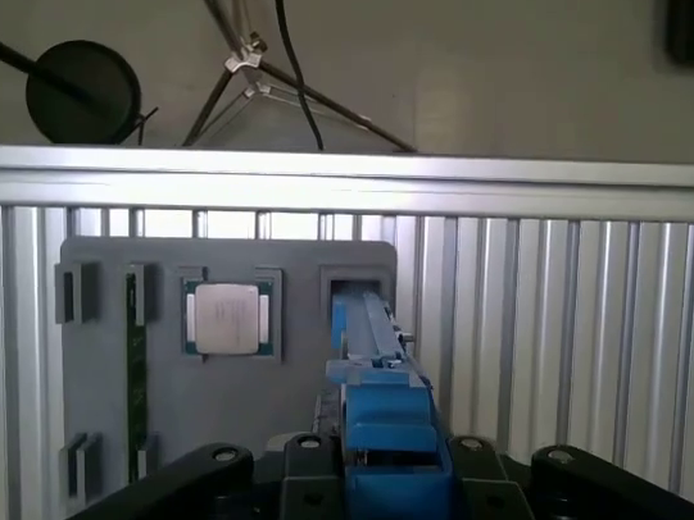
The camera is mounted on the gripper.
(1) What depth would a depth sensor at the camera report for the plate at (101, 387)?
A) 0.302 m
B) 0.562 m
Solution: A)
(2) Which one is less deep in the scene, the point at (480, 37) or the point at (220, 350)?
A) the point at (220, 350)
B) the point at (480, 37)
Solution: A)
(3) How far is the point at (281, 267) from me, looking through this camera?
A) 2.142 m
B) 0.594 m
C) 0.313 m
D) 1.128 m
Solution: C)
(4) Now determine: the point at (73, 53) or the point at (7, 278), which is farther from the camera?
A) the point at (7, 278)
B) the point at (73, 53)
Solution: B)
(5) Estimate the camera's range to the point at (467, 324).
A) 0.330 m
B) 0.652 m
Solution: A)
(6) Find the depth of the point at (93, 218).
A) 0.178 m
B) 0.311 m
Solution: B)
